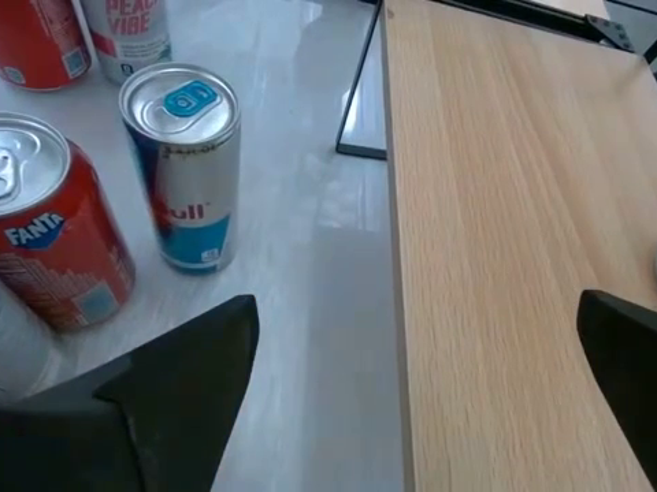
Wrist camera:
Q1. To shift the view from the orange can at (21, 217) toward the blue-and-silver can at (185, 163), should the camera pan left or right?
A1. right

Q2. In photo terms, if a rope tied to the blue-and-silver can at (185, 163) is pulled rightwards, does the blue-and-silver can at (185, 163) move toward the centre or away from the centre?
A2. toward the centre

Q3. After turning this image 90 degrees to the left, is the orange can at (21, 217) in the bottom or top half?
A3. bottom

